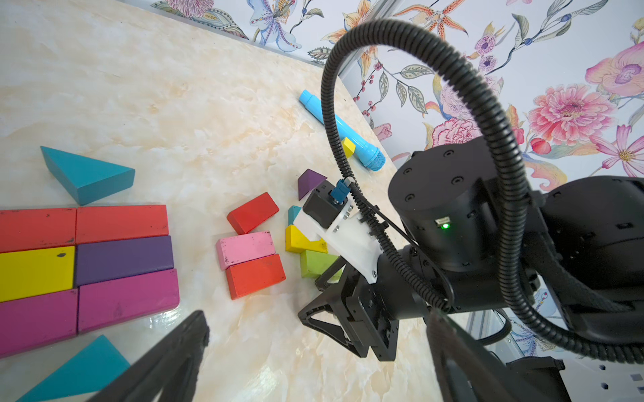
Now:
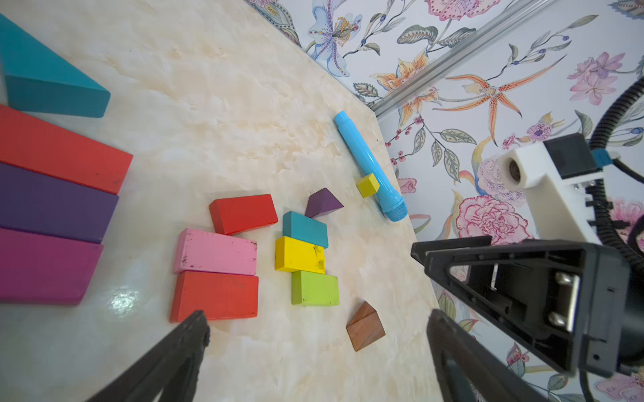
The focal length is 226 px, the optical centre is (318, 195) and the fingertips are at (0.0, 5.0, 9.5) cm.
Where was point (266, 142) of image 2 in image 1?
[249, 149]
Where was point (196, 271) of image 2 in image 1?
[236, 264]
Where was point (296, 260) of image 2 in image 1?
[298, 239]
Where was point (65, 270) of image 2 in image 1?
[164, 289]
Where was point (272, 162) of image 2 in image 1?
[259, 164]
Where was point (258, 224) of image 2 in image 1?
[265, 217]
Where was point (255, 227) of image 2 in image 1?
[265, 220]
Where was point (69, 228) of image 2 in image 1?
[153, 265]
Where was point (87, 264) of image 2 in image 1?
[171, 282]
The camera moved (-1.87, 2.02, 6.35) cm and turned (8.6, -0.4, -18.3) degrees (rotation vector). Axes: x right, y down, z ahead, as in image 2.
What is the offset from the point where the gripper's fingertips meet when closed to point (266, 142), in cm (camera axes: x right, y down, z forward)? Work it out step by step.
In image 1: (249, 149)
Lens distortion: small
Without the rotation = (249, 149) rotated by (-8.6, 0.4, 18.3) degrees = (265, 165)
Shift in y = 165 - 142 = 23 px
Pixels from centre = 165 - 195 = -30 px
Depth = (focal length * move down - pixels from centre * move ahead) / shift = (226 * 2.02 - (-30) * 6.35) / 23 = (456.52 - (-190.5)) / 23 = 647.02 / 23 = 28.1 cm
Right of the camera: about -6.5 cm
Down from the camera: about -6.2 cm
From the fingertips = (right, down, depth) - fingertips = (-6.5, -6.2, 28.1) - (0.0, 5.0, 9.5) = (-6.5, -11.2, 18.6) cm
Between the fingers? no
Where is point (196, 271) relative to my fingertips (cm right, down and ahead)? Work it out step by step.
In image 1: (236, 264)
Lens distortion: small, but non-square pixels can throw off triangulation
Estimated depth: about 16.0 cm
Right of the camera: about -8.7 cm
Down from the camera: about 5.1 cm
From the fingertips = (right, down, depth) - fingertips = (-8.7, 5.1, 16.0) - (0.0, 5.0, 9.5) = (-8.7, 0.1, 6.5) cm
Between the fingers? no
